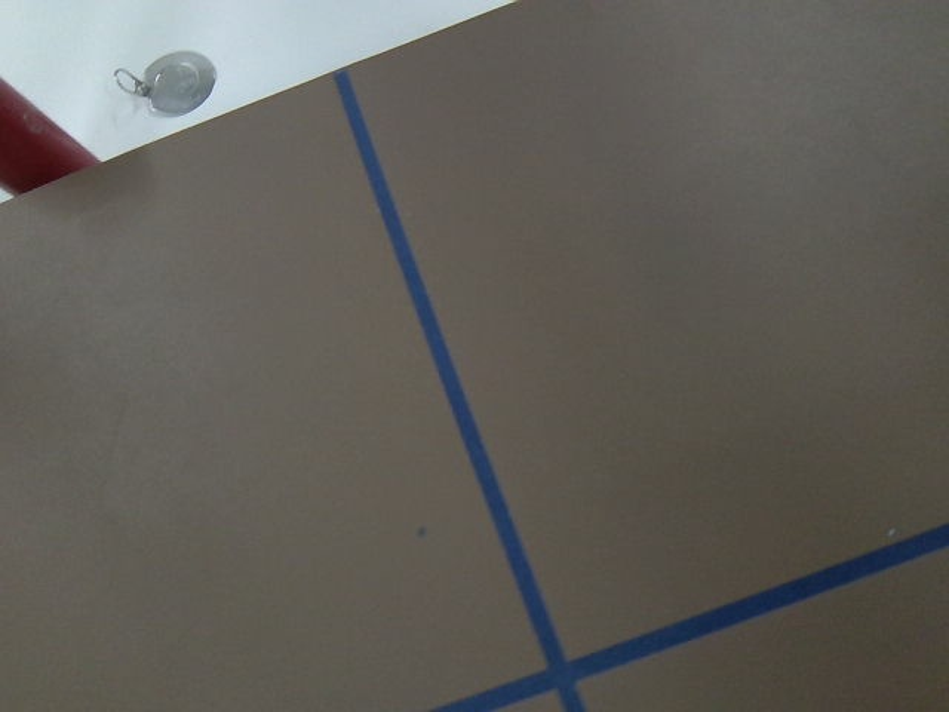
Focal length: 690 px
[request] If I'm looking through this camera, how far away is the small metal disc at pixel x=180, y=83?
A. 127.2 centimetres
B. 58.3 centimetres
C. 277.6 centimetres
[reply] B
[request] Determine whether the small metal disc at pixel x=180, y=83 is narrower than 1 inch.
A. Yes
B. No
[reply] B
